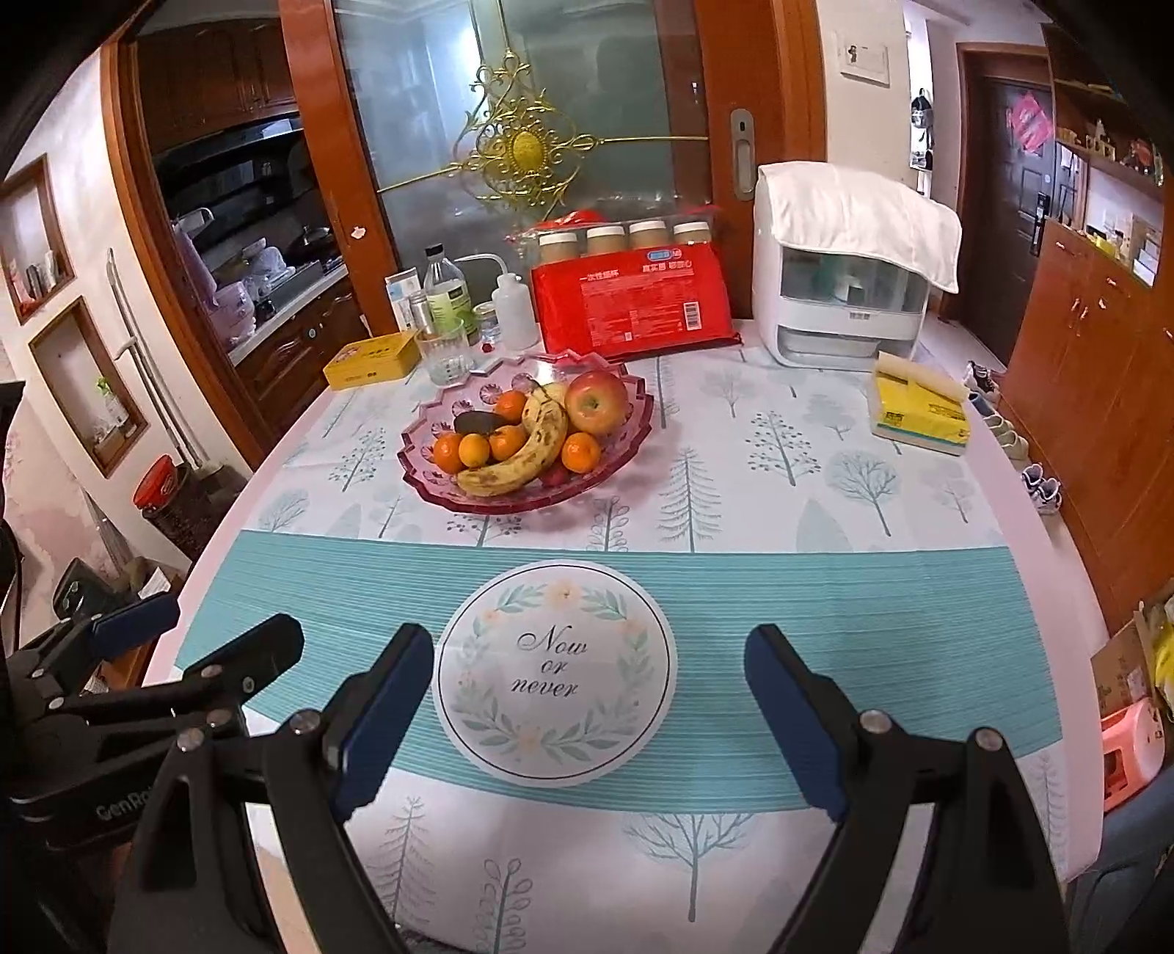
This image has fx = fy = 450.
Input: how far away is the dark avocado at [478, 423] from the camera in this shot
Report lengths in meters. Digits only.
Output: 0.485
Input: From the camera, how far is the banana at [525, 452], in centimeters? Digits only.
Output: 43.6
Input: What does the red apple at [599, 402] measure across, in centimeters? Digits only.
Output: 6.4
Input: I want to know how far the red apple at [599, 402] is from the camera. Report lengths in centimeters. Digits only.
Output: 44.5
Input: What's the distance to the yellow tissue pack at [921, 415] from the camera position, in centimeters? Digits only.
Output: 42.4
